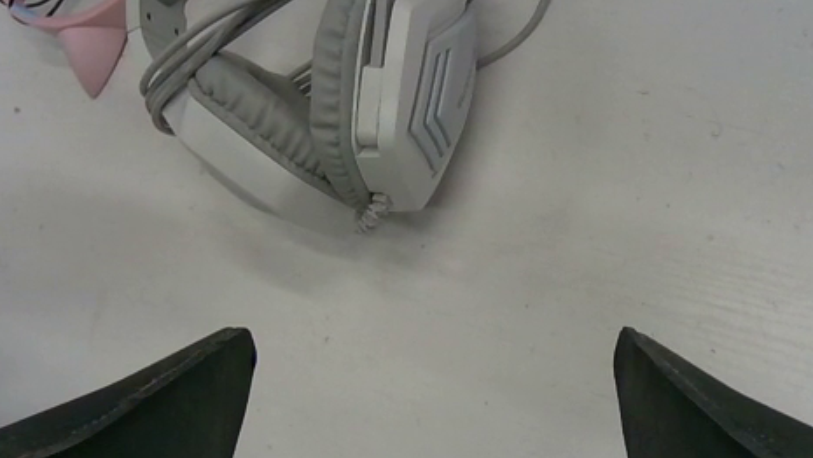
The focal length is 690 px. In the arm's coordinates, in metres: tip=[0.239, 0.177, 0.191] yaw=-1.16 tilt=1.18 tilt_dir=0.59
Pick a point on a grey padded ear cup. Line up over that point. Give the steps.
Grey padded ear cup: at (256, 100)
Spot straight below the gripper: (599, 403)
Gap right in the picture ≈ -0.127 m
Gap up in the picture ≈ 0.129 m
Picture right, in the arm's axes = (cos(yaw), sin(yaw)) = (cos(-1.16), sin(-1.16)) = (0.399, -0.917)
Picture up, in the arm's axes = (-sin(yaw), cos(yaw)) = (0.917, 0.399)
Move = gap right * picture right + gap up * picture up = -0.127 * (0.399, -0.917) + 0.129 * (0.917, 0.399) = (0.068, 0.168) m
Goal = tip + move = (0.239, 0.177) + (0.068, 0.168) = (0.307, 0.345) m
Length of the move = sqrt(0.068^2 + 0.168^2) = 0.181 m
Lined up before the move (within 0.02 m)? 0.181 >= 0.02, so no
